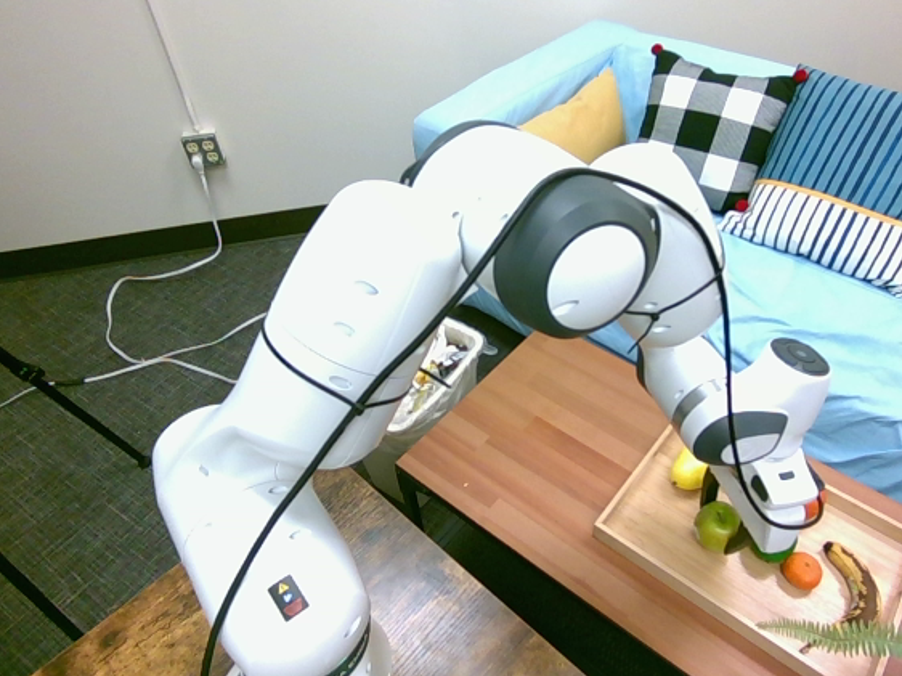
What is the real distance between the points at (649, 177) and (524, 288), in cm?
15.0
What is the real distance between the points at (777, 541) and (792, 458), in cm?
10.4
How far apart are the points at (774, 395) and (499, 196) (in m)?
0.435
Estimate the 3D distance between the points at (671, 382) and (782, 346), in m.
0.124
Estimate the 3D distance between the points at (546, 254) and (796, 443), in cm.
52.9
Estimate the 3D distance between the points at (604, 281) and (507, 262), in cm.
5.8
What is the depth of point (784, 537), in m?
0.762
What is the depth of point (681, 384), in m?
0.719
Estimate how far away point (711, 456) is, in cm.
69.2
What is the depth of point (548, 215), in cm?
36.7
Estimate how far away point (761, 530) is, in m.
0.788
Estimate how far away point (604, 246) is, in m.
0.366
